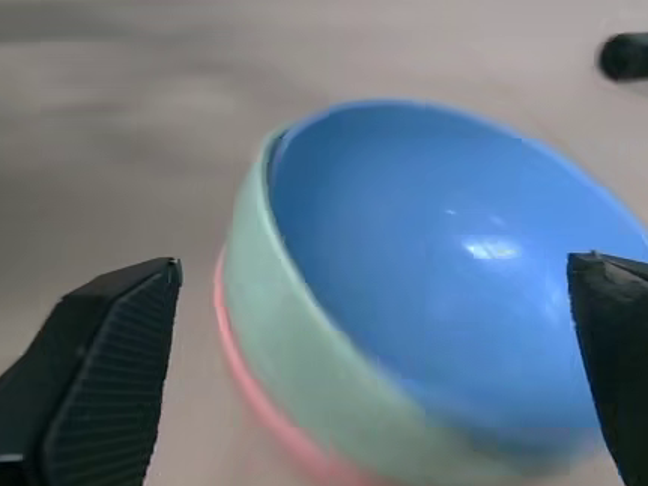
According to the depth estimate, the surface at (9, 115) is 30.7 cm from the camera.
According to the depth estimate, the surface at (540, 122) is 39.1 cm from the camera.
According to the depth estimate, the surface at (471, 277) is 22.8 cm from the camera.
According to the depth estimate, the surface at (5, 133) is 29.8 cm from the camera.
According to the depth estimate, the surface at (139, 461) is 8.0 cm from the camera.
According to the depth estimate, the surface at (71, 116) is 31.2 cm from the camera.
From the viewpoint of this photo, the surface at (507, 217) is 23.0 cm away.
